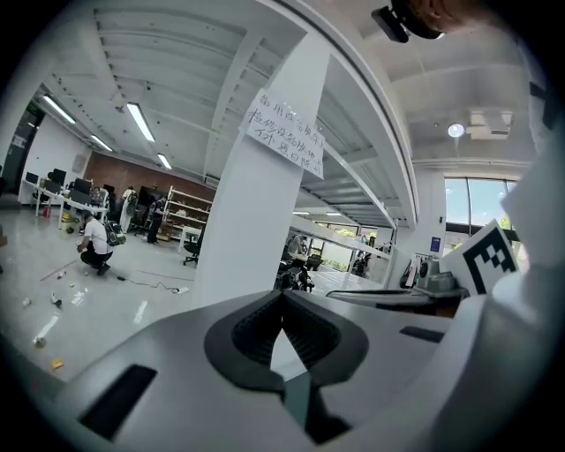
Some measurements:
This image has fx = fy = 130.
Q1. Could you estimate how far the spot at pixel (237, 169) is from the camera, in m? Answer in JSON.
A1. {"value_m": 0.297}

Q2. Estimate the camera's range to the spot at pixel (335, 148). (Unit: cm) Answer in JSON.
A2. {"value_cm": 184.7}

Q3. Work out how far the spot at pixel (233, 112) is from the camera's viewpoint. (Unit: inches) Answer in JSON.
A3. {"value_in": 60.1}

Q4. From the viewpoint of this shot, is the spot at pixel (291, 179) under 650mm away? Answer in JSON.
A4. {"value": true}

